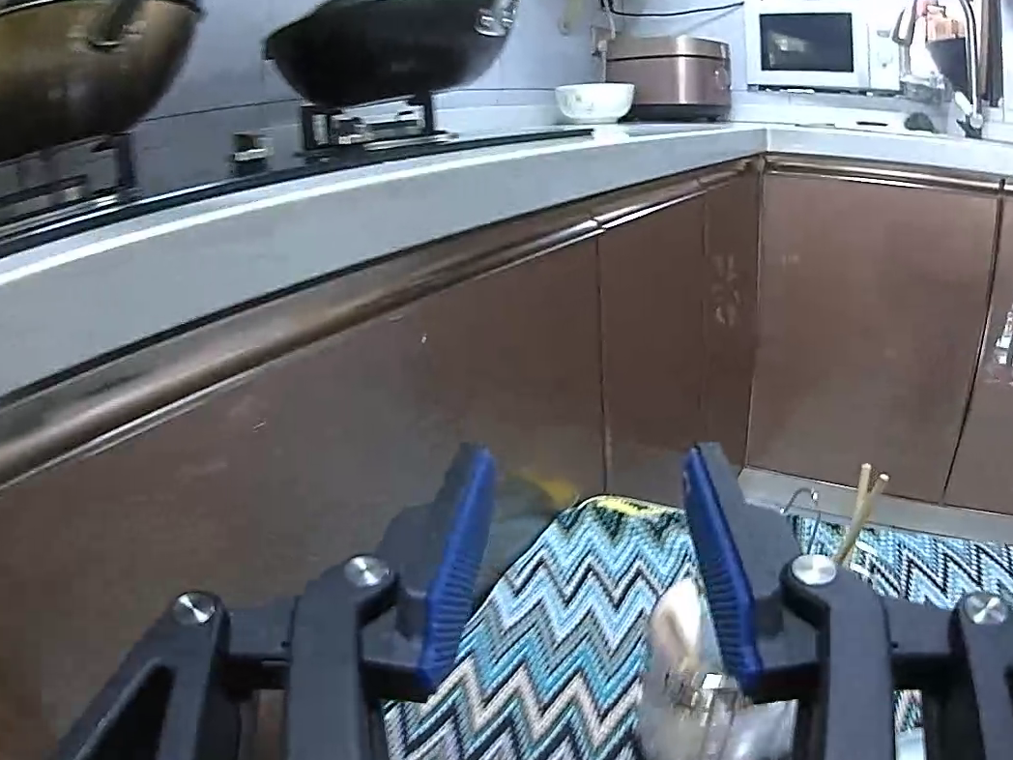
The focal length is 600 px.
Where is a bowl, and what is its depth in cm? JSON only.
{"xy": [594, 102], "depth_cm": 123.5}
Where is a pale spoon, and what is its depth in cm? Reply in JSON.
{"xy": [677, 619], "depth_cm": 25.5}
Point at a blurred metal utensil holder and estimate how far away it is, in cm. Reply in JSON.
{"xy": [706, 716], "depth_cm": 24.3}
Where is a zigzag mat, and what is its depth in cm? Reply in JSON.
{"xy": [541, 696], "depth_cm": 34.6}
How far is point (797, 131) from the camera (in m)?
0.978
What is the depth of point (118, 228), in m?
0.215
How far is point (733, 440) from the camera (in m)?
1.110
